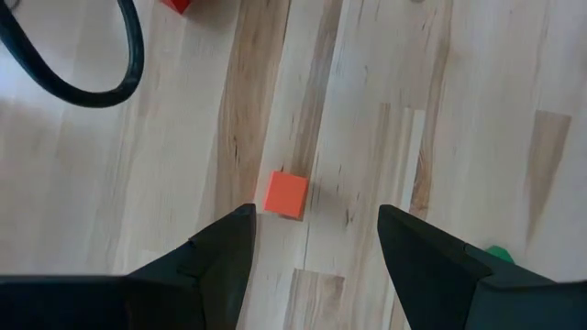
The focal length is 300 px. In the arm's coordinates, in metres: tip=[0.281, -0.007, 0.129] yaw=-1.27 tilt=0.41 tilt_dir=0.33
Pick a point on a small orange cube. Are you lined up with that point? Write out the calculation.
Small orange cube: at (285, 194)
Spot straight below the gripper: (310, 200)
Gap right in the picture ≈ -0.019 m
Gap up in the picture ≈ 0.006 m
Picture right, in the arm's axes = (cos(yaw), sin(yaw)) = (cos(-1.27), sin(-1.27)) = (0.296, -0.955)
Picture up, in the arm's axes = (-sin(yaw), cos(yaw)) = (0.955, 0.296)
Move = gap right · picture right + gap up · picture up = -0.019 · (0.296, -0.955) + 0.006 · (0.955, 0.296) = (0.000, 0.020) m
Goal = tip + move = (0.281, -0.007) + (0.000, 0.020) = (0.281, 0.013) m
Distance to move = √(0.000² + 0.020²) = 0.02000 m
Lined up (within 0.02 m)? 0.02000 ≥ 0.02, so no
